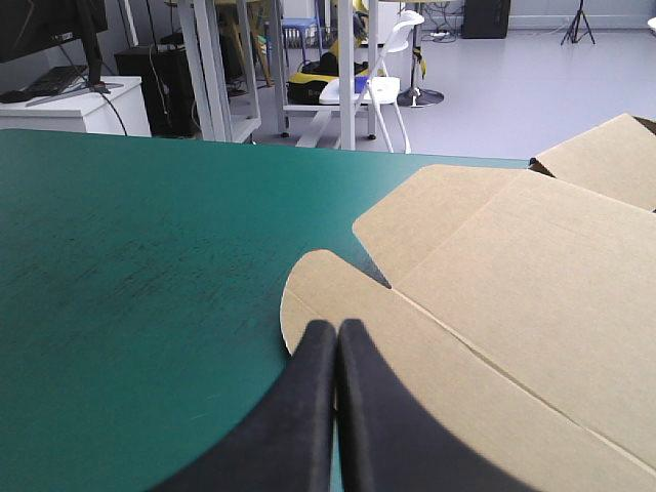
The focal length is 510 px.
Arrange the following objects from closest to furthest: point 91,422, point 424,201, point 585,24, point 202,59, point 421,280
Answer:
point 91,422 → point 421,280 → point 424,201 → point 202,59 → point 585,24

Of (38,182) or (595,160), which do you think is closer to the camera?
(595,160)

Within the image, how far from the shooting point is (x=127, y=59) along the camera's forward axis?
2.381m

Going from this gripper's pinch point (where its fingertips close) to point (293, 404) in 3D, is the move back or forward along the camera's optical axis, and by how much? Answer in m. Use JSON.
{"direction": "back", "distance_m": 0.040}

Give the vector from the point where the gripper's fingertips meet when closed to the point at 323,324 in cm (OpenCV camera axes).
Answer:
(-0.2, -0.9, -0.7)

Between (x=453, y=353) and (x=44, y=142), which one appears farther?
(x=44, y=142)

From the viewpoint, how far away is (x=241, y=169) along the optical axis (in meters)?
0.746

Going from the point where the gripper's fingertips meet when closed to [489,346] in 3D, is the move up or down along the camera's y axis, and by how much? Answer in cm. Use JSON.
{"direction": "down", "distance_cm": 5.7}

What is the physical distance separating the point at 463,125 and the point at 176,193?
2.611 metres

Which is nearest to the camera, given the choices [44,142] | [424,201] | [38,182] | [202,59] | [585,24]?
[424,201]

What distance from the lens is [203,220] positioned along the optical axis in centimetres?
61.2

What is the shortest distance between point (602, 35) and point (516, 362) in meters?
5.797

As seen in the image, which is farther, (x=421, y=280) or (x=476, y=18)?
(x=476, y=18)

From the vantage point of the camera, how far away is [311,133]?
3024 mm

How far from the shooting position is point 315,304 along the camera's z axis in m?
0.429

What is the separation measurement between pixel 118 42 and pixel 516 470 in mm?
2731

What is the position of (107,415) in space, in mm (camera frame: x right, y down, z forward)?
(-156, 138, 363)

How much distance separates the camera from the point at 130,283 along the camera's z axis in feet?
1.647

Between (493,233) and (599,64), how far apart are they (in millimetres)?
4484

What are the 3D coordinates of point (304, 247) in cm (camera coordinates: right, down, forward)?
(-2.4, 2.8, 55.2)

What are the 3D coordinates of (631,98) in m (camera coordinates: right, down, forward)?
(2.021, -0.816, 3.387)

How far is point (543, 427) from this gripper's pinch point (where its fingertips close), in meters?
0.251

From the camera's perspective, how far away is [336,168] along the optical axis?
0.740 metres

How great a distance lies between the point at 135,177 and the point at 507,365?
1.871 feet

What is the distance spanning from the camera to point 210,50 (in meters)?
1.977

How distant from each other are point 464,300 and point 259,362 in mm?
169

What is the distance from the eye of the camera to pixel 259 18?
135.80 inches
